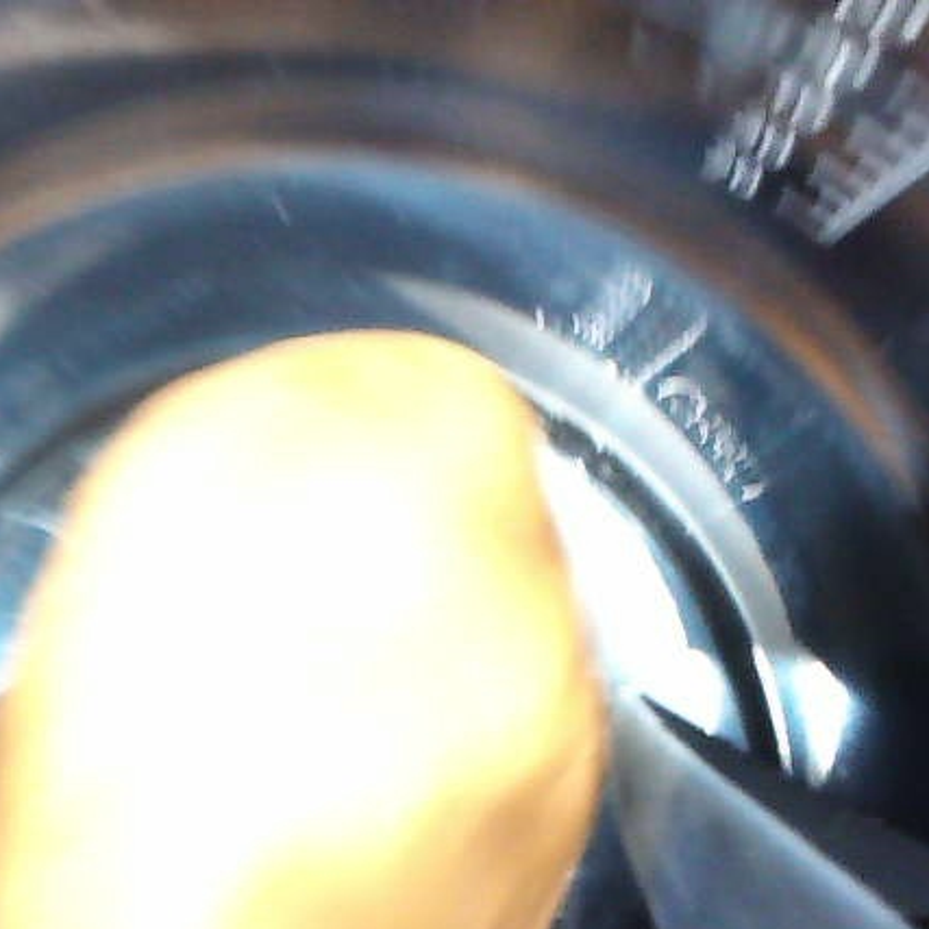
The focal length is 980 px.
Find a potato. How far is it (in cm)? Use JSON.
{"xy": [275, 697], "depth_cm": 8.2}
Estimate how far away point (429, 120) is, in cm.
12.6
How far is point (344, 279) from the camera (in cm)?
14.6
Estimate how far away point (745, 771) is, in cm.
10.5
